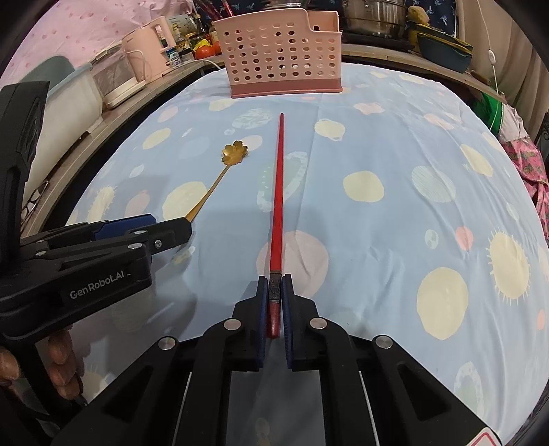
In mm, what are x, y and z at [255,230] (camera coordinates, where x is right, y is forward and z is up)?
(-14, 150, 0)

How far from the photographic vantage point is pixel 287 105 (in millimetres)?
253

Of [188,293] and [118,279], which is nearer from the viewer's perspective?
[118,279]

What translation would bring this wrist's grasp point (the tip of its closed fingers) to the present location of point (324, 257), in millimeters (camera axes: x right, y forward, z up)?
(30, 2, 19)

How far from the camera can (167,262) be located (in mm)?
147

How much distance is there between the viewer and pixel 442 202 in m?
0.137

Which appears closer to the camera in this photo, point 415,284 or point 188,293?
point 415,284

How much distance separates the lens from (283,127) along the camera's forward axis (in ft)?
0.716

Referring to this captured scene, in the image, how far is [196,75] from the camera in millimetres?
507

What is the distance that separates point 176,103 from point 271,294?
422 mm

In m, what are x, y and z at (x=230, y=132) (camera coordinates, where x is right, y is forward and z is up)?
(-0.055, 0.233, 0.119)

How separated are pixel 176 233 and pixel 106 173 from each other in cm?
26.0

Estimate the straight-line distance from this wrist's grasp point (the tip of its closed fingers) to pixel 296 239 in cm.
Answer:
3.5

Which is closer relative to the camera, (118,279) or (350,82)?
(118,279)

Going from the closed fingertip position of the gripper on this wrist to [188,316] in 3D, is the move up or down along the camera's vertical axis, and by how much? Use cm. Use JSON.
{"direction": "down", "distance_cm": 1.9}

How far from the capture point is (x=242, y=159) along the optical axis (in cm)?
19.7

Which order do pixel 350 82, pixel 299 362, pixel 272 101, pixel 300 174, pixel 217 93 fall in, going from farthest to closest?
pixel 217 93, pixel 350 82, pixel 272 101, pixel 300 174, pixel 299 362

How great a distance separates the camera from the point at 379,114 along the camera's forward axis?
0.218m

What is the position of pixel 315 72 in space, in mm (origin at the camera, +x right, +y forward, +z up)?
(61, 255, 240)

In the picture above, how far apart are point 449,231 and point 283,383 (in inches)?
6.11

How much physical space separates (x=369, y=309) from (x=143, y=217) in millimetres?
182

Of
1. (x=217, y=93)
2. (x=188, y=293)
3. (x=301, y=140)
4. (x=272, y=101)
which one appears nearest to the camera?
(x=188, y=293)

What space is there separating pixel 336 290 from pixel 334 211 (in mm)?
58

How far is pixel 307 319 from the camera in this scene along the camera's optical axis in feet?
0.257

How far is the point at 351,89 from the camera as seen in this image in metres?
0.270

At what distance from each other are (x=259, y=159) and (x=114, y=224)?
142 mm

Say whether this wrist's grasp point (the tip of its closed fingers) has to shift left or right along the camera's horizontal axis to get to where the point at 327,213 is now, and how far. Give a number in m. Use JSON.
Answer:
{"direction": "right", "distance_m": 0.036}
